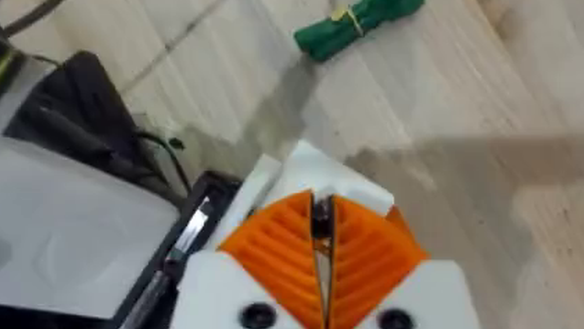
Please report the distance between the lens and the spot at [2, 118]. -> 160 mm
The spot at [151, 242] — depth? -> 219 mm
From where this photo was taken, how far away is the spot at [279, 224]? -> 175 mm
